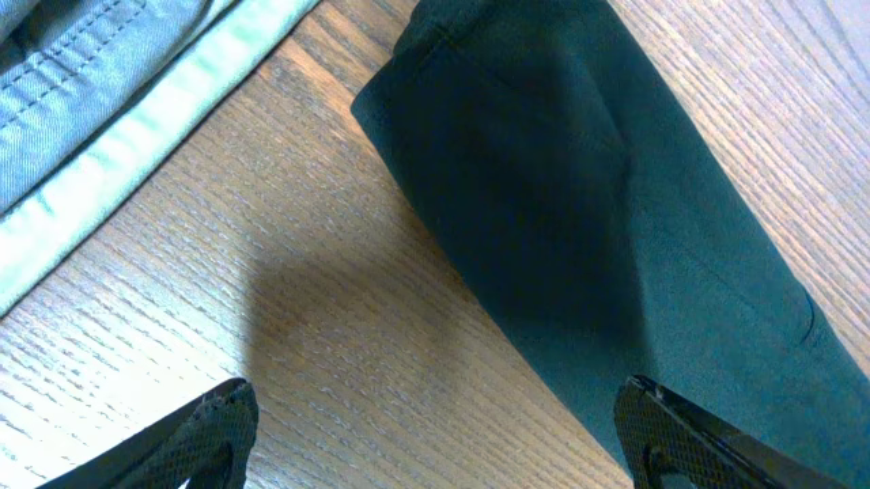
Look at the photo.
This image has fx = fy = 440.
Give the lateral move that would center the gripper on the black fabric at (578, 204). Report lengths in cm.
right 5.6
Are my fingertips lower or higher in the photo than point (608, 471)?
Higher
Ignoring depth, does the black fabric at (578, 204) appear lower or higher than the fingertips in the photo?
Higher
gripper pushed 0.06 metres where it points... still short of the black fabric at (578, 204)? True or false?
True
